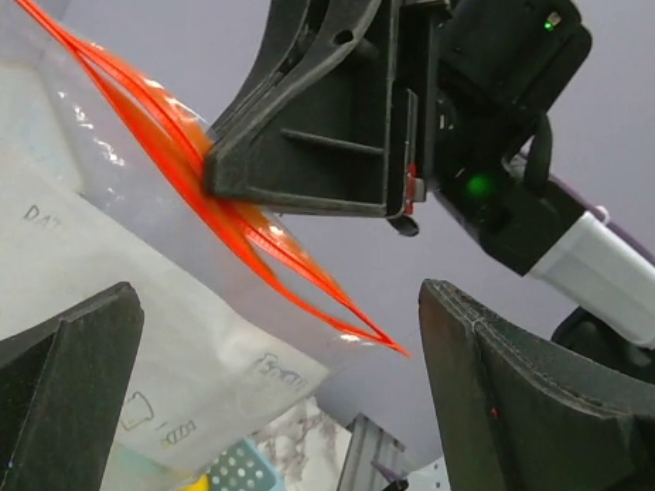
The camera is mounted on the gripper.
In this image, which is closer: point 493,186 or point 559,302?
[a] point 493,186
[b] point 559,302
[a] point 493,186

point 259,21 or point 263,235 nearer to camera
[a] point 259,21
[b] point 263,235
[b] point 263,235

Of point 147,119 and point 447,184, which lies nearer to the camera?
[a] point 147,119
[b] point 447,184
[a] point 147,119

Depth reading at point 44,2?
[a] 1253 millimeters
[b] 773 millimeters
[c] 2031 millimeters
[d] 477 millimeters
[b] 773 millimeters

